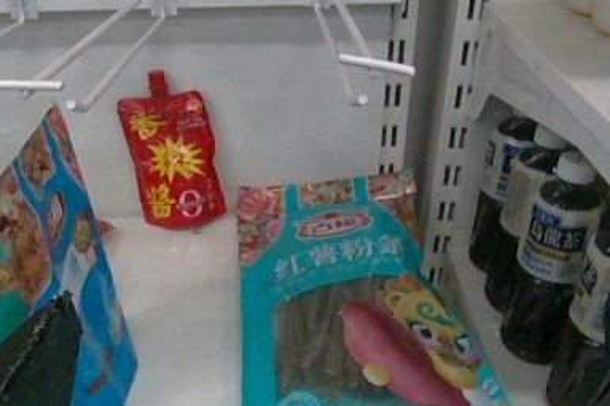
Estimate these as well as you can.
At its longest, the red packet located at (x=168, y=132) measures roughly 17.5 centimeters.
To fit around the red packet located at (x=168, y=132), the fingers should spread 9.0 centimeters.
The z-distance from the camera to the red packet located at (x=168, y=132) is 68.1 centimeters.
